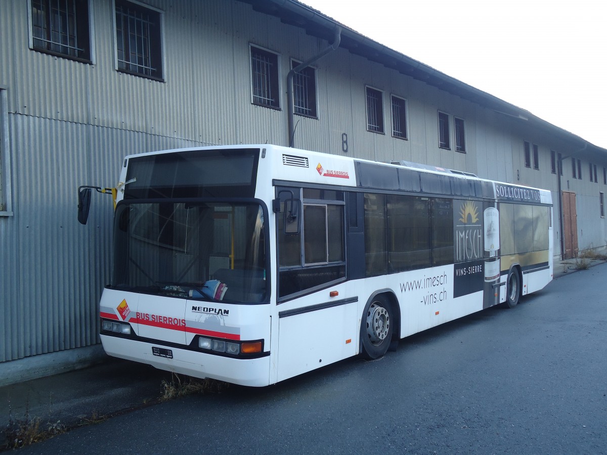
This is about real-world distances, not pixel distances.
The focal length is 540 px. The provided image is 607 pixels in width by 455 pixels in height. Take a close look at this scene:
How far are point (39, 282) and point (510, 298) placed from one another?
9.67 m

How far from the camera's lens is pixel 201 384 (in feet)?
20.0

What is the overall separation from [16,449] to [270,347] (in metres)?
2.38

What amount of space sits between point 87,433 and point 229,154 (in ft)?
9.85

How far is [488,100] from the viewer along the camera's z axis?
1969 centimetres

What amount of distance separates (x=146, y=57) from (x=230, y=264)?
4.97 metres

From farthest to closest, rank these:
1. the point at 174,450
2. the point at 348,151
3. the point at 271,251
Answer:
the point at 348,151 > the point at 271,251 > the point at 174,450

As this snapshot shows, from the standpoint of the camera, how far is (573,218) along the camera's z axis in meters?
31.0

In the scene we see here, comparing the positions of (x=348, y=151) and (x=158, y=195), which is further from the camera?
(x=348, y=151)

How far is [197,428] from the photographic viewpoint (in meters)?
4.98

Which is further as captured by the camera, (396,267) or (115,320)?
(396,267)

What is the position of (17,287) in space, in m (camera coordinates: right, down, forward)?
(-3.59, 0.75, 6.78)

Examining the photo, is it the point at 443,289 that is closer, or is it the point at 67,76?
the point at 67,76

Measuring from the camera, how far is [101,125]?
780cm

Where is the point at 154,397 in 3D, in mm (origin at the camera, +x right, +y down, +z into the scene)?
(-1659, 1883, 5984)

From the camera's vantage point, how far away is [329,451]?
14.5ft

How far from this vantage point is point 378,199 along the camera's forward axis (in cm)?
754

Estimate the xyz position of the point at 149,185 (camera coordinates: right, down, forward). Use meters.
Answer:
(-1.76, -0.48, 6.16)

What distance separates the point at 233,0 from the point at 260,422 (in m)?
8.07

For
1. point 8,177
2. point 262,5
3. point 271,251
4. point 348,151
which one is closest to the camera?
point 271,251

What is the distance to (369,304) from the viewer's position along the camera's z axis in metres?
7.16

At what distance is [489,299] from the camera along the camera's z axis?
36.0ft

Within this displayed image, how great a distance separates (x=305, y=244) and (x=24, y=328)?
376 centimetres
